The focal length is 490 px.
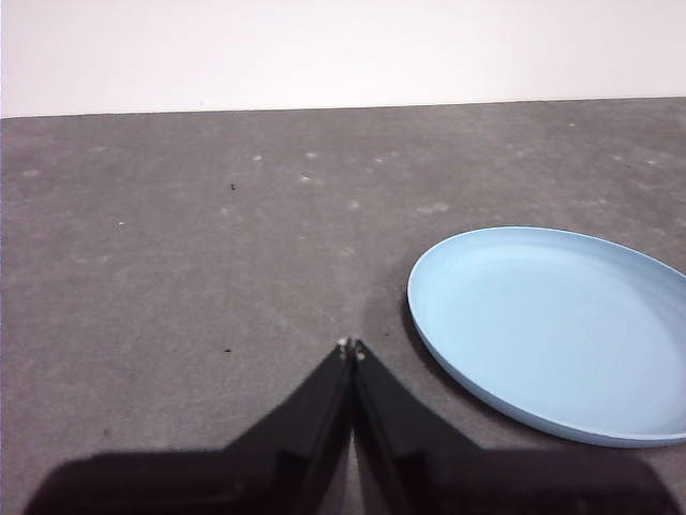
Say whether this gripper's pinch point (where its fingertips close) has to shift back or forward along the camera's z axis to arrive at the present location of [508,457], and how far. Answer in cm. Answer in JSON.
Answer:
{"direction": "back", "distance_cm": 7.7}

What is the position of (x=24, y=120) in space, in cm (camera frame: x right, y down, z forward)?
(-45.1, -19.0, 67.3)

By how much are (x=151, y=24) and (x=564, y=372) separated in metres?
0.666

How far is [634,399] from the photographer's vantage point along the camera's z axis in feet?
0.886

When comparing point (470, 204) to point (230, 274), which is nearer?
point (230, 274)

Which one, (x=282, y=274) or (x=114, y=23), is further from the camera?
(x=114, y=23)

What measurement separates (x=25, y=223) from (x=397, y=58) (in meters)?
0.551

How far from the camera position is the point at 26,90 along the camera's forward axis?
0.673 meters

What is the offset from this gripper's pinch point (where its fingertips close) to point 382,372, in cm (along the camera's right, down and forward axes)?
(0.7, -0.1, -2.4)

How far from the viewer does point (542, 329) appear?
0.318m

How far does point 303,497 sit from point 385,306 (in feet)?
0.896

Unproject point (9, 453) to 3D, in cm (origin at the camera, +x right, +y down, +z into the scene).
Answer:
(-16.6, 9.5, 23.6)

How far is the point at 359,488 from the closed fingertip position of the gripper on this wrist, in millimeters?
125

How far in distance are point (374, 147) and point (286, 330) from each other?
1.180 feet

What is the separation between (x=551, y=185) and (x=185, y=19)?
1.719ft

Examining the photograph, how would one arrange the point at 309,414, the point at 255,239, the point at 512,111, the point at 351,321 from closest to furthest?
the point at 309,414 → the point at 351,321 → the point at 255,239 → the point at 512,111

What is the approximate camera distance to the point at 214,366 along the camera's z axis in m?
0.289

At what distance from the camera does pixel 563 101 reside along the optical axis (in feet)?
2.693

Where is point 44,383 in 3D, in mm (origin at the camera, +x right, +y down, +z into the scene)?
(-172, 70, 274)

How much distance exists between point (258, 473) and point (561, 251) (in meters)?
0.375

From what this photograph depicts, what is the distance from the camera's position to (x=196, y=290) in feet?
1.155

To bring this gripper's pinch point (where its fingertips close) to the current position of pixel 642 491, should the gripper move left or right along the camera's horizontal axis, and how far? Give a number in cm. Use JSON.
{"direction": "right", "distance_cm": 3.1}

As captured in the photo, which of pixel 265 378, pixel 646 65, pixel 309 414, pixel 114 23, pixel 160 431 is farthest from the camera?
pixel 646 65

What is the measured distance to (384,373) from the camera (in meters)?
0.109

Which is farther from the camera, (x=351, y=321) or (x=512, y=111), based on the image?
(x=512, y=111)

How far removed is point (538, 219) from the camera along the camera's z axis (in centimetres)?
46.3

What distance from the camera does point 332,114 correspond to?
2.406ft
